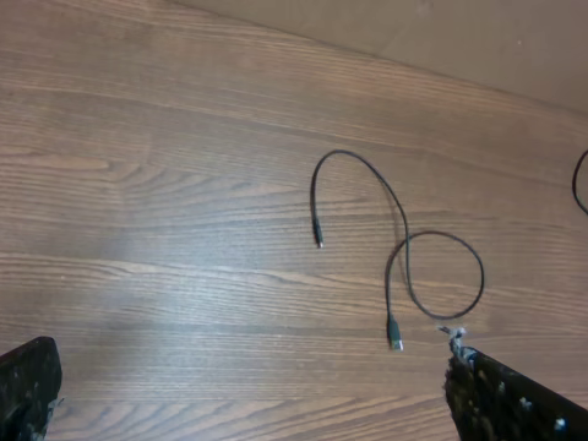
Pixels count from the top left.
Of the pair point column 121, row 314 and point column 181, row 128, the one farther out is point column 181, row 128.
Point column 507, row 214 sits 739 mm from the camera.
The Euclidean distance from point column 553, row 99 to point column 121, row 314 measures 891 mm.
The distance from point column 181, row 128 to point column 311, row 392 is 392 mm.
The segment joining point column 42, row 161 and point column 507, row 214 has a length of 740 mm.
From where the picture was taken, point column 311, row 392 is about 525 mm away.
The depth at point column 553, row 99 is 841 mm.
Point column 42, row 161 lies at roughly 448 mm from the camera.
